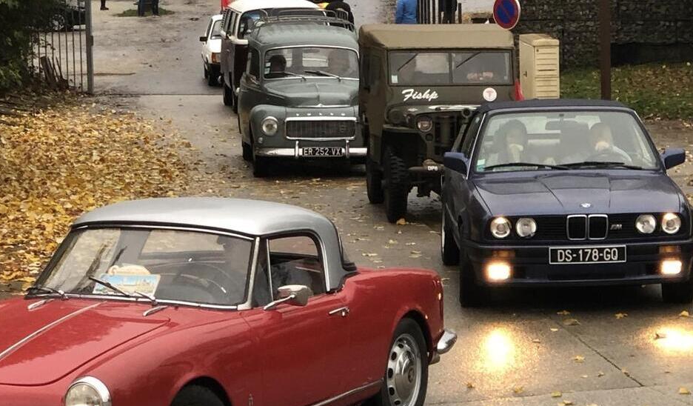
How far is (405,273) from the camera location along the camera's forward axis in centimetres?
801

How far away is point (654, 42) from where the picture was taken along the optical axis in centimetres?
2987

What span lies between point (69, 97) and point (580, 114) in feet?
64.7

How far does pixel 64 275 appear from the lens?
22.8 feet

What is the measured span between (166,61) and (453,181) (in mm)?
25553

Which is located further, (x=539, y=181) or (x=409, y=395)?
(x=539, y=181)

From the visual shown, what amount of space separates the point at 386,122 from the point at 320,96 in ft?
13.1

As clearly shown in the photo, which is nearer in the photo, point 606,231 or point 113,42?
point 606,231

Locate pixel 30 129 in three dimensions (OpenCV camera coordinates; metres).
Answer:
(-5.41, -1.26, 24.40)

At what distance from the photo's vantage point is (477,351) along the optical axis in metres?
9.86

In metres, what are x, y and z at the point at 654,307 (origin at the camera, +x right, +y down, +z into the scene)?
(2.41, 0.82, 11.20)

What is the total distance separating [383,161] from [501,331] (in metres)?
6.14

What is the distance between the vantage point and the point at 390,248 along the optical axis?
47.3 feet

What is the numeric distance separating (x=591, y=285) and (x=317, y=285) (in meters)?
3.86

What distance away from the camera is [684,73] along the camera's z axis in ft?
94.1

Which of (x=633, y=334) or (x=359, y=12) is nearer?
(x=633, y=334)

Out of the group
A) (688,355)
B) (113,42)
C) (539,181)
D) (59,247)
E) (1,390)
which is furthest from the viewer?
(113,42)

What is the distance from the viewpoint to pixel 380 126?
55.0 feet

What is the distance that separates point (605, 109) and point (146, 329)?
683 centimetres

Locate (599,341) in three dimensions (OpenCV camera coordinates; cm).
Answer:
(179, 98, 1012)

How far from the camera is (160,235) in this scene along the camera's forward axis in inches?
272

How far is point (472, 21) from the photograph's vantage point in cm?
3454

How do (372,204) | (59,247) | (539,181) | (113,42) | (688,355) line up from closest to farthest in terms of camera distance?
(59,247) < (688,355) < (539,181) < (372,204) < (113,42)
